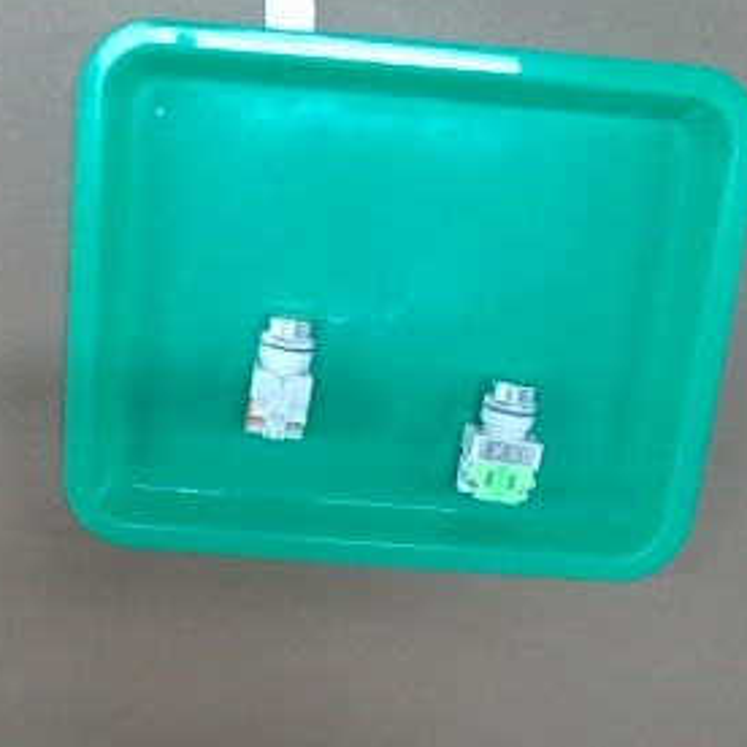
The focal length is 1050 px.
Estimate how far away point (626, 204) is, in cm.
54.1
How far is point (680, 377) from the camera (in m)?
0.542
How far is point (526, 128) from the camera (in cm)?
53.1
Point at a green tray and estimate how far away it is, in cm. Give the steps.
Location: (477, 212)
Endpoints: (72, 277), (727, 329)
Apparent size = √((727 − 72)² + (329 − 277)²) = 657 px
Actual size ≈ 33.0 cm
Distance = focal length × actual size ÷ apparent size = 1050 × 33.0 ÷ 657 = 52.7 cm
